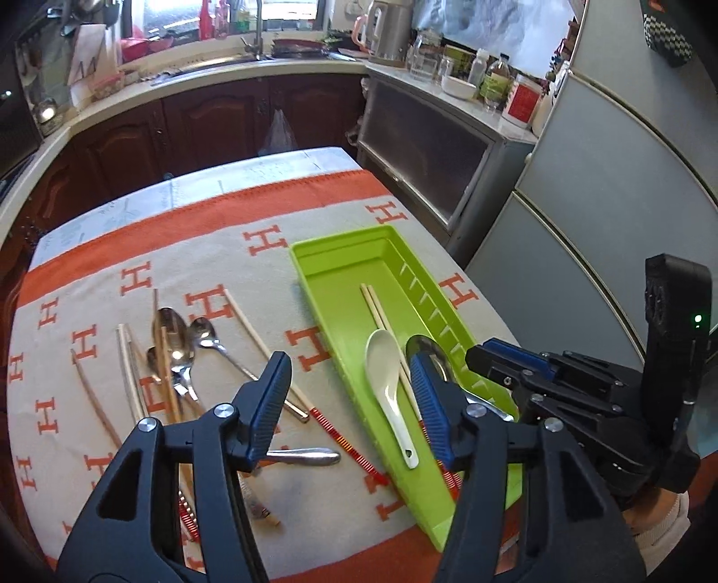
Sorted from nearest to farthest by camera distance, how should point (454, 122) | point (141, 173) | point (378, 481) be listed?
point (378, 481)
point (454, 122)
point (141, 173)

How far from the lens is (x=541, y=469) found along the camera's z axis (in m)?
0.049

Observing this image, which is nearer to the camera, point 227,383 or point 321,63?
point 227,383

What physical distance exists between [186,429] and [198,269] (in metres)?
0.254

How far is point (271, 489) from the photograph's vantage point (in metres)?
0.165

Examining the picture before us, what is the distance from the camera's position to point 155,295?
25.2 centimetres

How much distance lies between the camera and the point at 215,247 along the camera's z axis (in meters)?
0.305

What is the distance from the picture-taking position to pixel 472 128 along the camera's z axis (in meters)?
0.562

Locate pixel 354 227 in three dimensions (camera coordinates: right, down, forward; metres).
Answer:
(0.003, -0.070, 0.357)

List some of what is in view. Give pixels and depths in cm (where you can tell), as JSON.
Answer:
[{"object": "green tray", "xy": [346, 265], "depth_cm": 31.1}, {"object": "fridge", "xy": [606, 202]}, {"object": "metal spoon handle", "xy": [305, 455], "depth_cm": 18.8}, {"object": "white ceramic spoon", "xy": [388, 381], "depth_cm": 23.0}]

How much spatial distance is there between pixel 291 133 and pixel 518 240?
832 millimetres

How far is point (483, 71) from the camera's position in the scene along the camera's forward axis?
2.025 feet

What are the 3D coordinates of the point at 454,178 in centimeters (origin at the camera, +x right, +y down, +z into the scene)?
(28.1, -28.0, 68.0)

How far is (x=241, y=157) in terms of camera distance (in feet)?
2.900

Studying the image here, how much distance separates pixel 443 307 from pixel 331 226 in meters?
0.180

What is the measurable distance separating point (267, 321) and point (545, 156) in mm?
608

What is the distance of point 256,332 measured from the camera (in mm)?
250

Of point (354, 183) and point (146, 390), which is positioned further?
point (354, 183)
